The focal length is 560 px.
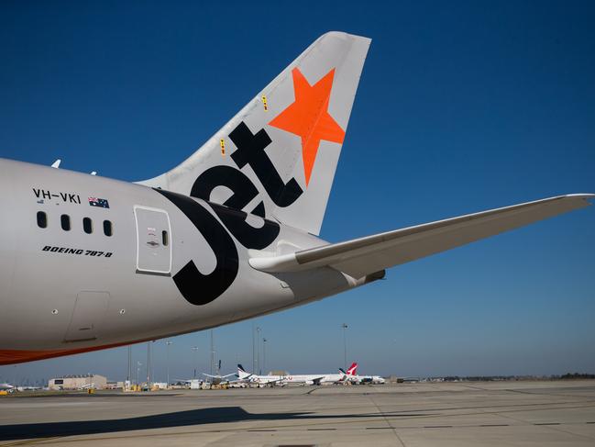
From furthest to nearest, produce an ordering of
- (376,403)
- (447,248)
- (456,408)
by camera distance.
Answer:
(376,403) → (456,408) → (447,248)

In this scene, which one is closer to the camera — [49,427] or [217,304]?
[217,304]

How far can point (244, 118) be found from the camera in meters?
14.1

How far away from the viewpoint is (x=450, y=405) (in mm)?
21699

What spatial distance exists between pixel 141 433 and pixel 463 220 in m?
8.30

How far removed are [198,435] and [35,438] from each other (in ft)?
11.8

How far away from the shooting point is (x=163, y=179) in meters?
13.4

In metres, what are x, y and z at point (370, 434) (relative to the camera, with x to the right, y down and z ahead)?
(1.45, 4.17, 11.18)

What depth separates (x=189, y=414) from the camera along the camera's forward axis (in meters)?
19.7

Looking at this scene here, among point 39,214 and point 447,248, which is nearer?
point 39,214

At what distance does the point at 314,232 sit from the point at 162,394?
5034cm

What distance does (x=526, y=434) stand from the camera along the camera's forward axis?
1102 centimetres

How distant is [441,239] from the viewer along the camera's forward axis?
11.0 meters

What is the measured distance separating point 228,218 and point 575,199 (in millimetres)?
7057

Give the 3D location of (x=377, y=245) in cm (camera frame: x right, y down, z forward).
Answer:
(159, 44, 1129)

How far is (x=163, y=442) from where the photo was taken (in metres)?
10.4

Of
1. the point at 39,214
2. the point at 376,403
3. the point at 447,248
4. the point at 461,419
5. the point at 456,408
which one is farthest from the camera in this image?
the point at 376,403

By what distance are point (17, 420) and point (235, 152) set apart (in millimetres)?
12230

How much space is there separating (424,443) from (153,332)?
568cm

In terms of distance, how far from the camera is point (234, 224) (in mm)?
12775

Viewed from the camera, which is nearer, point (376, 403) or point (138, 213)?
point (138, 213)

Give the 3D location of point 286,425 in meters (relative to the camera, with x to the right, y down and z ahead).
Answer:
(-0.27, 4.96, 13.88)

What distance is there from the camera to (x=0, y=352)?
32.5ft
